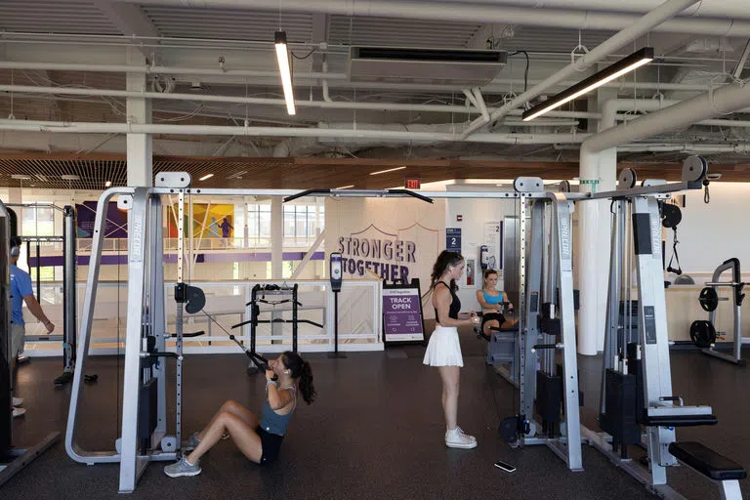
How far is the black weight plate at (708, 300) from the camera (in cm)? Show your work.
Edge pixels: (708, 286), (708, 312)
Real span ~ 34.8 cm
Span in the image = 312 - 286 = 26 px
Focal length ~ 610 px
Distance = focal length * real span / span in the image = 610 * 34.8 / 26 = 816.5 cm
